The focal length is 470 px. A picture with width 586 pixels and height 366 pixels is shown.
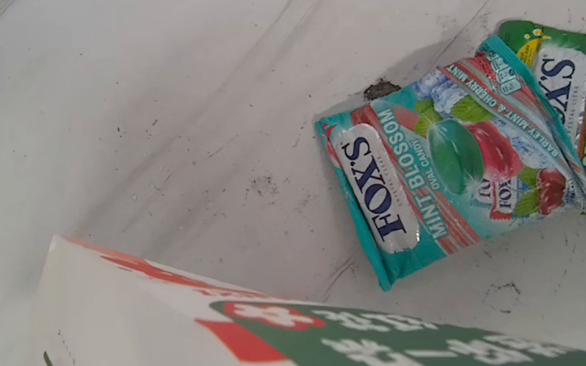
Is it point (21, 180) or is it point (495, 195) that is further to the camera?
point (21, 180)

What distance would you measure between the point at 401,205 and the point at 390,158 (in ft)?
0.109

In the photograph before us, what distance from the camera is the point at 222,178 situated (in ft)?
1.327

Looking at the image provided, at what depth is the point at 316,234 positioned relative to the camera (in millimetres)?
397

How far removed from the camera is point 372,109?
0.387m

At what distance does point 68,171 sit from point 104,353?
31.6cm

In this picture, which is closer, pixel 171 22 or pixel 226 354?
pixel 226 354

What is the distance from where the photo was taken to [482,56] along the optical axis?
379mm

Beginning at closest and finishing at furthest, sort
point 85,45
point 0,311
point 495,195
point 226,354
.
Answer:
point 226,354
point 495,195
point 0,311
point 85,45

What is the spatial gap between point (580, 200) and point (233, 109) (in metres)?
0.255

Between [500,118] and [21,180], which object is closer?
[500,118]

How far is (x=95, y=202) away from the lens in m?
0.401

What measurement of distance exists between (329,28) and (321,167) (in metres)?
0.114

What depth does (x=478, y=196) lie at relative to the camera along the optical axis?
1.183 feet

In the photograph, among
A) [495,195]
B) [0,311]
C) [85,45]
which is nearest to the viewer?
[495,195]

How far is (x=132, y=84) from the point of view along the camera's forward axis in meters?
0.419

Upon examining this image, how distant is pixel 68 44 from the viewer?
1.398 ft

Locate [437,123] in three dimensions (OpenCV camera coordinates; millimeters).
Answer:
(98, -40, 372)

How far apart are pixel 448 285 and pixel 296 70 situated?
201 mm

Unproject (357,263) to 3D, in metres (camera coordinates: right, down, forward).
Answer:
(0.046, 0.060, 0.394)

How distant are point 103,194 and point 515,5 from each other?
371mm

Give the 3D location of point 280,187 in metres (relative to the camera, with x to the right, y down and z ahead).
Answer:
(-0.015, 0.004, 0.403)

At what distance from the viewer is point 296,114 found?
413 millimetres
